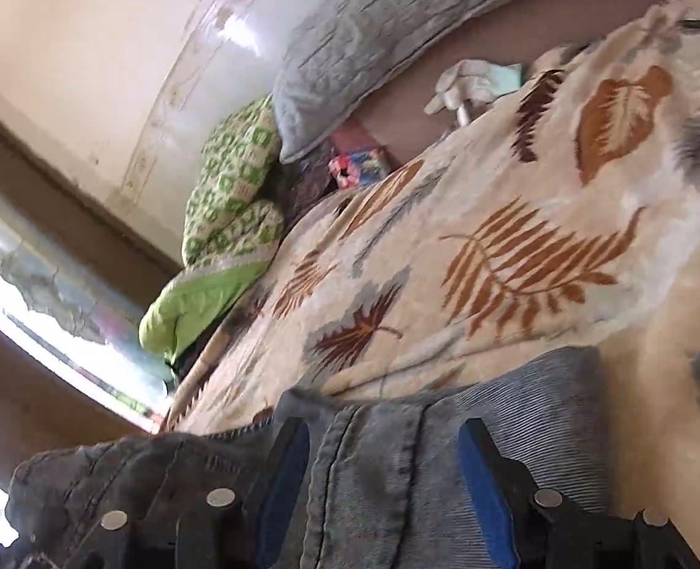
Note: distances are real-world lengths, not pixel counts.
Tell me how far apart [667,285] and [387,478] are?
171 millimetres

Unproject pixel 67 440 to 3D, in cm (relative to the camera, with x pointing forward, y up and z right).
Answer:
(79.6, -41.7, -84.3)

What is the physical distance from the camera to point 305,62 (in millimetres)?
513

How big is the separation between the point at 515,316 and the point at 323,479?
0.15 m

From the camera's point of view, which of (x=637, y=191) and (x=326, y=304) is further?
(x=326, y=304)

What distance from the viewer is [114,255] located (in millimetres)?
1172

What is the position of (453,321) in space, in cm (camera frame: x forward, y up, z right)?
(26.1, -2.6, 7.4)

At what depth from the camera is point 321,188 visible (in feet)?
2.49

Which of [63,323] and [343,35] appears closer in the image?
[343,35]

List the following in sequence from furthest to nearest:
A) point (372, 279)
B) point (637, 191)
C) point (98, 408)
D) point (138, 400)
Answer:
point (138, 400) → point (98, 408) → point (372, 279) → point (637, 191)

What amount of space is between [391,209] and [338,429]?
1.125ft

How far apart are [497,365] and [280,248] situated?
0.59m

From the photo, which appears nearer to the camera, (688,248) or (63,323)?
(688,248)

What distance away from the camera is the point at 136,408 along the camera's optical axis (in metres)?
1.03

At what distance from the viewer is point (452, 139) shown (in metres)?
0.51

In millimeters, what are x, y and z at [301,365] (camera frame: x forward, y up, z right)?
(401, -88, -53)

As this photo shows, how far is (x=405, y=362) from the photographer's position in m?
0.26

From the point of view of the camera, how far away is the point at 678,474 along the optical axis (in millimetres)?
84

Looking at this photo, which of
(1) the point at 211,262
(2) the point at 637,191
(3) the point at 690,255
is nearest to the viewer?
(3) the point at 690,255

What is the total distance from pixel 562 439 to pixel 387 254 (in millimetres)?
310

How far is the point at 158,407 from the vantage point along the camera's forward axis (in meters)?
1.08

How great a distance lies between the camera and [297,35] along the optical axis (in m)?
0.59

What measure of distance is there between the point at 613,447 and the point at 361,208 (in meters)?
0.55
